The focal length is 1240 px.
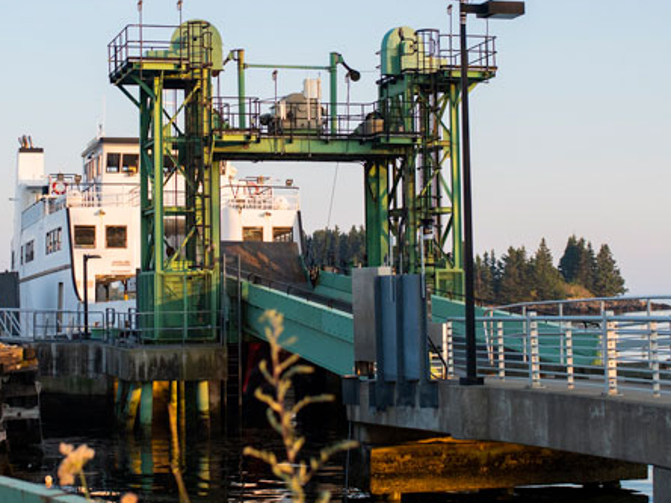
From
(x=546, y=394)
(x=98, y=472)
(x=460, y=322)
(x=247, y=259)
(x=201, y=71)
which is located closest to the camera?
(x=546, y=394)

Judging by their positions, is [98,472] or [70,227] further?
[70,227]

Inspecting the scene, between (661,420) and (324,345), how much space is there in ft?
44.0

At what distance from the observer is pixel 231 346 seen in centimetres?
3522

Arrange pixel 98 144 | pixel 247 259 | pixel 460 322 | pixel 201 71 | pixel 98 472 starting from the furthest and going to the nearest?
pixel 98 144 → pixel 247 259 → pixel 201 71 → pixel 98 472 → pixel 460 322

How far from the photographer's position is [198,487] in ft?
80.1

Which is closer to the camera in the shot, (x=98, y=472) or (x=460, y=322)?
(x=460, y=322)

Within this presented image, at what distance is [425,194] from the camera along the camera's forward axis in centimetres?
3688

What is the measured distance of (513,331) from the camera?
2089 centimetres

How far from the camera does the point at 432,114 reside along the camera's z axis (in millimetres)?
36793

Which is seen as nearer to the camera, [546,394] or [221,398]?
[546,394]

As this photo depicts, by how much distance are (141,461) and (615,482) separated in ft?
36.3

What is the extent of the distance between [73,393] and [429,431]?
67.6 feet

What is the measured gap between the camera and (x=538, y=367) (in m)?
17.7

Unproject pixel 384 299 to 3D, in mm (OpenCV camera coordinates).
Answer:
(818, 815, 21144)

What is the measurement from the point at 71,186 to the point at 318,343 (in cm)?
2381

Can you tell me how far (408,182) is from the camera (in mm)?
36645

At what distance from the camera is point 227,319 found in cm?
3432

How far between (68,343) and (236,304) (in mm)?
6300

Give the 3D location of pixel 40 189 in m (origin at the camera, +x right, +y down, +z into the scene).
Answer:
(-14.54, -3.05, 60.14)

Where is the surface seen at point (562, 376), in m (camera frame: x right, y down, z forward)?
(3.52, 1.95, 19.73)

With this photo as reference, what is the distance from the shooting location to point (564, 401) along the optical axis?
54.0ft

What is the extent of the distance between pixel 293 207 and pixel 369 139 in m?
14.5
